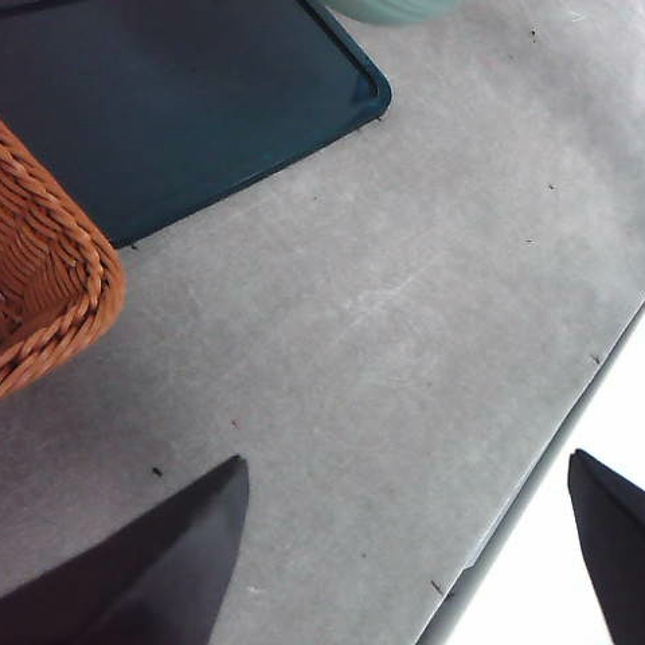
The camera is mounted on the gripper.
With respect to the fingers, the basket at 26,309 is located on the left.
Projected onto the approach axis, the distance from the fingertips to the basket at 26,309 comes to 0.157m.
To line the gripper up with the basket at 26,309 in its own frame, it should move 0.175m to the left and 0.020m down.
